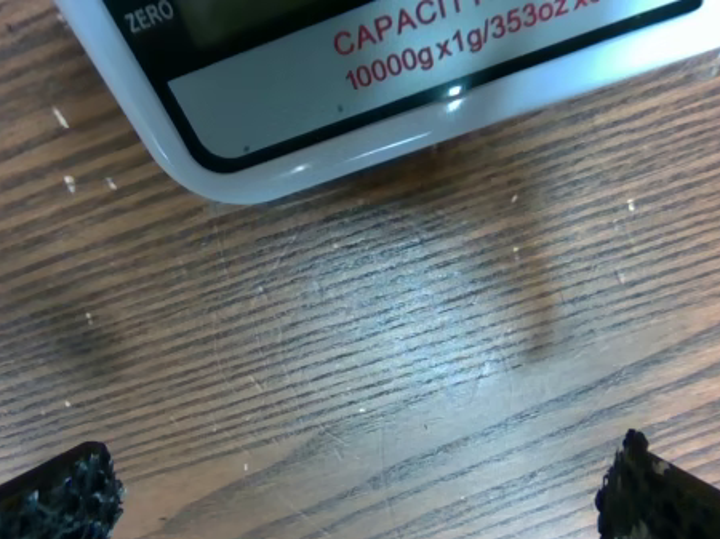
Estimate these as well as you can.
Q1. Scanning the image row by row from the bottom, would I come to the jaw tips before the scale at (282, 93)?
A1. yes

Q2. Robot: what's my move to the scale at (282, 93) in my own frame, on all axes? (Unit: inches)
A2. left 0.4 / up 2.6 / forward 0.0

